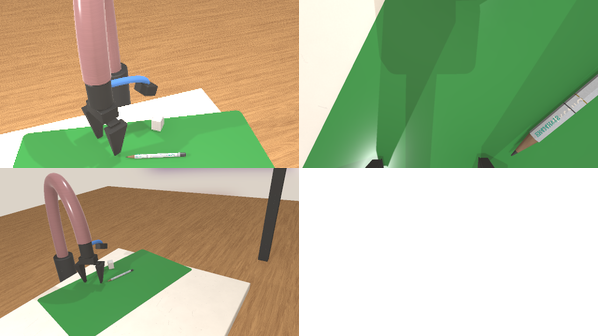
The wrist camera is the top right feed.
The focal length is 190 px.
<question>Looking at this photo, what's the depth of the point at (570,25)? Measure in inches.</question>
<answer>Estimated at 3.8 in.</answer>
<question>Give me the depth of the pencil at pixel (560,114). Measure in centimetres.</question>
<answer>Looks like 11.0 cm.</answer>
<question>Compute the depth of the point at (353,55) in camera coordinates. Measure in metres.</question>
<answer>About 0.098 m from the camera.</answer>
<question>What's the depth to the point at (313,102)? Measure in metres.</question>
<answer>Maybe 0.108 m.</answer>
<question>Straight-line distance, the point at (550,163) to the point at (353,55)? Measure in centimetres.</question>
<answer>Somewhere around 14.6 cm.</answer>
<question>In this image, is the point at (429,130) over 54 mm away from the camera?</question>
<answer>Yes.</answer>
